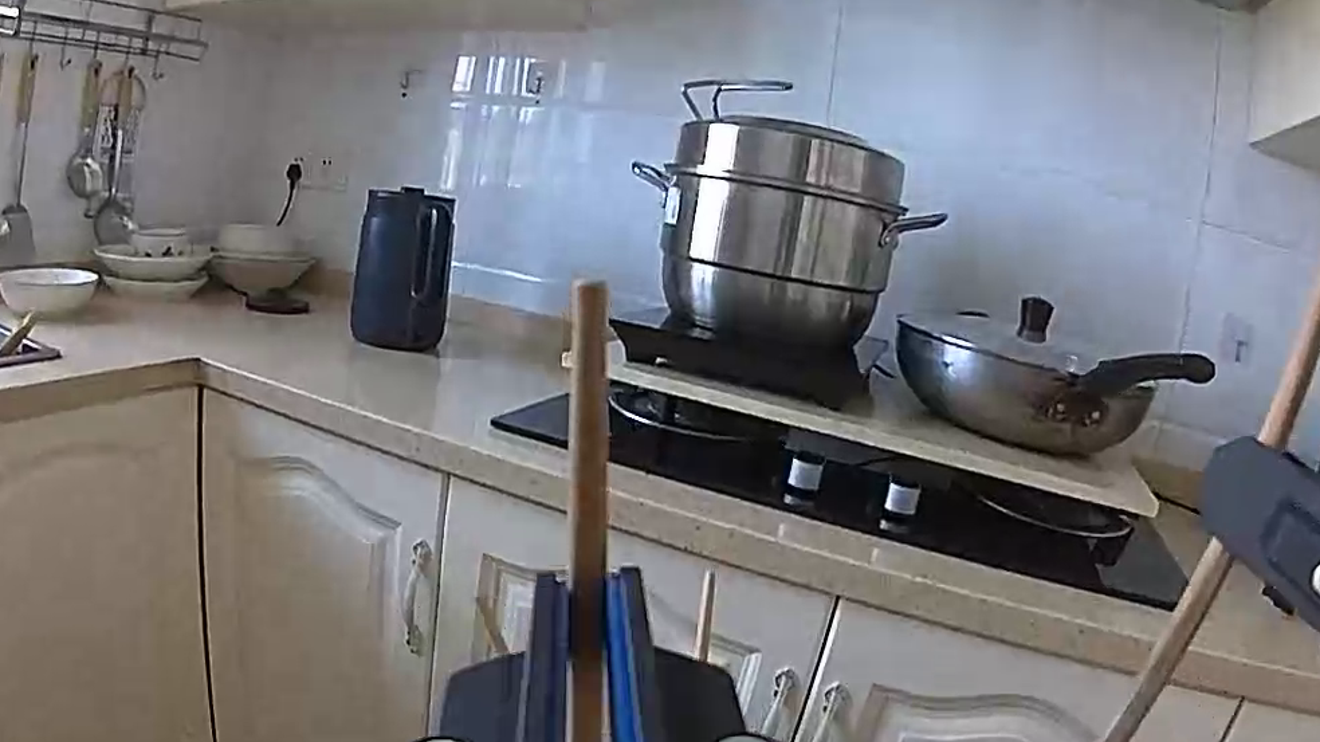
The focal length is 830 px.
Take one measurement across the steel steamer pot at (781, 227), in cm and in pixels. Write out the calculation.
Real size ~ 28.5 cm
Opposite edges: (674, 158), (876, 300)
Apparent size = sqrt((876 - 674)**2 + (300 - 158)**2) = 247 px
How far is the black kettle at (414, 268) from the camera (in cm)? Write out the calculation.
Real size ~ 13.8 cm
Opposite edges: (356, 264), (448, 271)
Apparent size = sqrt((448 - 356)**2 + (271 - 264)**2) = 92 px
Distance from the camera = focal length * real size / apparent size = 830 * 13.8 / 92 = 124.5 cm
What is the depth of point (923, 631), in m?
0.651
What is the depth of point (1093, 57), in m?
0.969
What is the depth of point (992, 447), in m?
0.780
